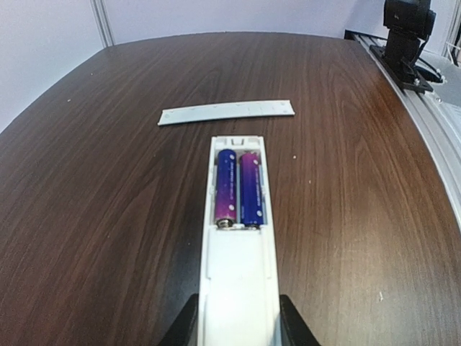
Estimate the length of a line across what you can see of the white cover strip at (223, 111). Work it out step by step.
True size ≈ 14.9 cm
Opposite edges: (161, 117), (291, 106)
Size in the image = √((291 − 161)² + (117 − 106)²) = 130 px
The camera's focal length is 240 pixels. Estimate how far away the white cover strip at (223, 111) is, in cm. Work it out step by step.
Distance from the camera = focal length × true size / size in the image = 240 × 14.9 / 130 = 27.5 cm
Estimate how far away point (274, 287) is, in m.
0.08
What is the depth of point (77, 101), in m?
0.34
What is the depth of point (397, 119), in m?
0.25
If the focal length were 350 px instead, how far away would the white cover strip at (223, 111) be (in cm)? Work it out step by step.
Distance from the camera = focal length × true size / size in the image = 350 × 14.9 / 130 = 40.1 cm
